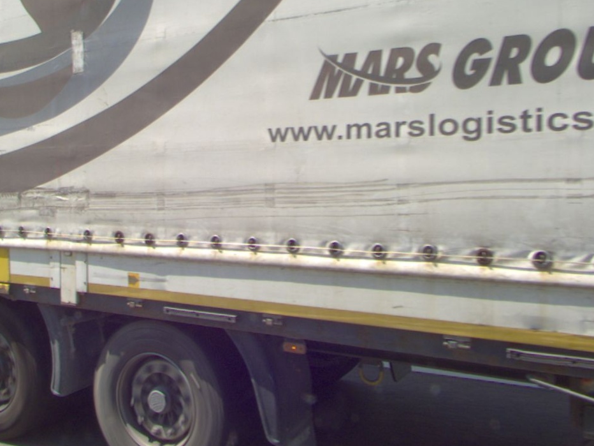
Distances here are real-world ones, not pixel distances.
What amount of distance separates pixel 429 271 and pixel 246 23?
133cm

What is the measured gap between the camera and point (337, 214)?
9.03 ft

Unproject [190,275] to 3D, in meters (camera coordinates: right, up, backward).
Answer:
(-0.53, -0.25, -3.06)

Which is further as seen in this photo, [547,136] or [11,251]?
[11,251]

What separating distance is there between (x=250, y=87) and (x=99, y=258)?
1.23 m

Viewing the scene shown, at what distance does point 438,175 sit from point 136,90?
1546mm

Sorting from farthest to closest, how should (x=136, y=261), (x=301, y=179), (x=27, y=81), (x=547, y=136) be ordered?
(x=27, y=81) > (x=136, y=261) > (x=301, y=179) > (x=547, y=136)

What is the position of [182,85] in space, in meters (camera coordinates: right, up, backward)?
(-0.57, 0.65, -3.02)

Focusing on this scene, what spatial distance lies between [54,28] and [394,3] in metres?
1.92

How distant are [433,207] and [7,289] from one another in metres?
2.50

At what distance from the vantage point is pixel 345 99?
272 cm

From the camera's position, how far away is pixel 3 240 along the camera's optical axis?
3.55 meters

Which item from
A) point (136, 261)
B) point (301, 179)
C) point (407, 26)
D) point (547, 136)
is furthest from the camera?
point (136, 261)

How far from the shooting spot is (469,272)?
2531 mm

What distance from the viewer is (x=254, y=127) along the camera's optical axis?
2897 millimetres

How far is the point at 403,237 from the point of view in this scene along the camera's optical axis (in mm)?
2635

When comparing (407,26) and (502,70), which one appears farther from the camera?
(407,26)

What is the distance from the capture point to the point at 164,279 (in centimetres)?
312

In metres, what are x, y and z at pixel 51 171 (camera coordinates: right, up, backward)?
(-1.39, 0.28, -3.38)

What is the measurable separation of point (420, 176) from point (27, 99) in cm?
229

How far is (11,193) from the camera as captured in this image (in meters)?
3.52

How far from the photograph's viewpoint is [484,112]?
252 cm

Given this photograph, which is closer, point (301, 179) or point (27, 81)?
point (301, 179)
